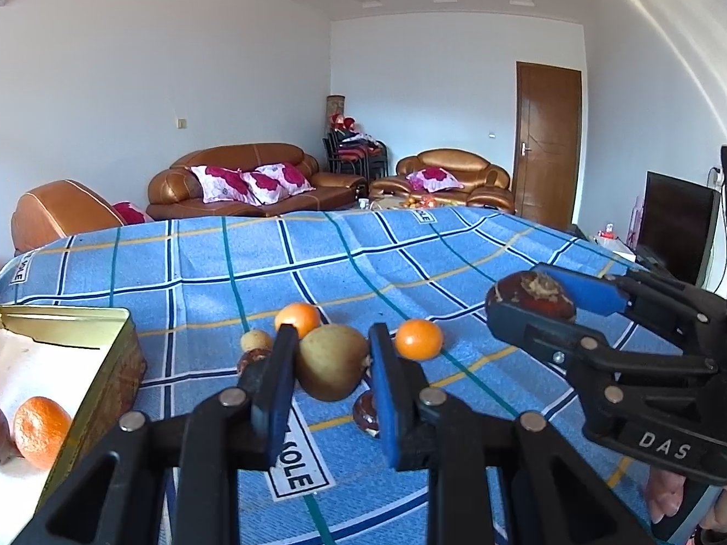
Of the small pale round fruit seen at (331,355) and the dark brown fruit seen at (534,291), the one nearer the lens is the small pale round fruit.
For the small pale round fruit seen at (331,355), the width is 22 millimeters.
